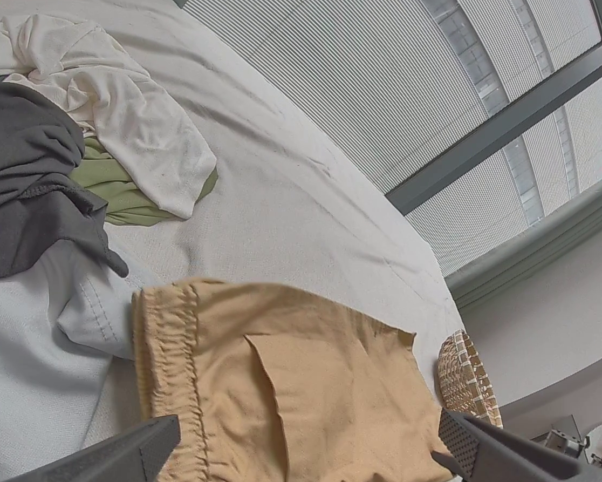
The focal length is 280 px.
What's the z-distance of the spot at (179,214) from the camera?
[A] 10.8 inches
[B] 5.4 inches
A

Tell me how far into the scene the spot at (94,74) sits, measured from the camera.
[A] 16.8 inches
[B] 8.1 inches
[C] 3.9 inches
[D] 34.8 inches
B

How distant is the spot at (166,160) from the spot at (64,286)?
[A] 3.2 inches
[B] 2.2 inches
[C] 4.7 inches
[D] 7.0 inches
D

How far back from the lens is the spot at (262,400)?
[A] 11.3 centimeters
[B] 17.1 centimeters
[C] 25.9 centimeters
B

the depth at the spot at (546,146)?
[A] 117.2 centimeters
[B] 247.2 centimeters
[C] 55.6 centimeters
A

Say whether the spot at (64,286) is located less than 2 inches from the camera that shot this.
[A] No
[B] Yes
A

